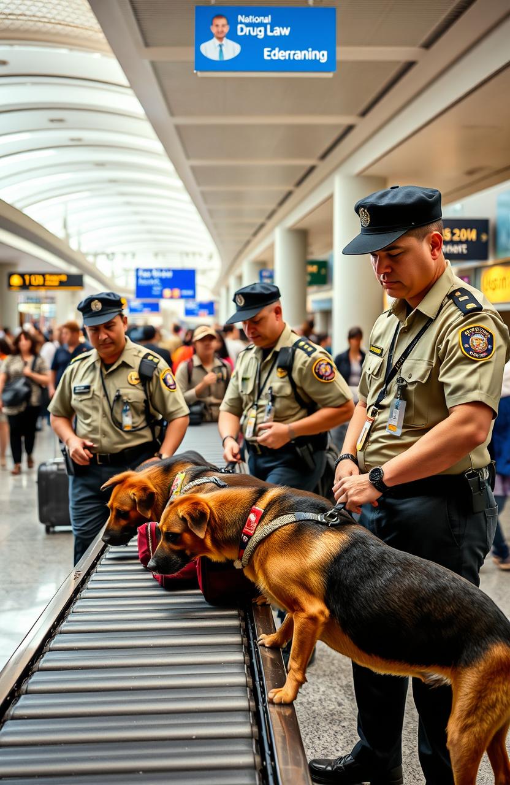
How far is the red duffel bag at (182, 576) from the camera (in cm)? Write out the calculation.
Endpoints: (137, 528), (197, 584)
True size: about 34.3 cm
Size in pixels = sqrt((197 - 137)^2 + (584 - 528)^2) = 82 px
Focal length: about 680 px
Distance from the camera = focal length * true size / size in pixels = 680 * 34.3 / 82 = 284.4 cm
